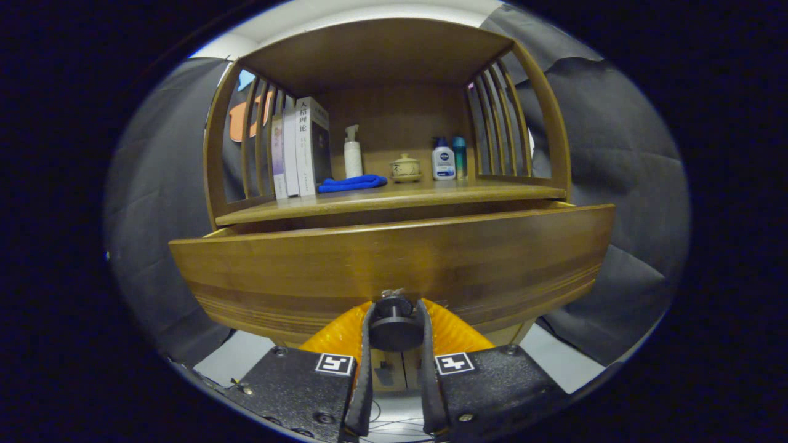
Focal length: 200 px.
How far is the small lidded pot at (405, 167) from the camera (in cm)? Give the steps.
Actual span: about 7.4 cm
Opposite edges: (390, 169), (420, 166)
Span in pixels = sqrt((420 - 390)^2 + (169 - 166)^2) = 30 px
Depth = focal length * actual span / span in pixels = 200 * 7.4 / 30 = 49.3 cm
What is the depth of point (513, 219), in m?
0.13
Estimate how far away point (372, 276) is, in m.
0.14
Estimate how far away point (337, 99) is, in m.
0.46
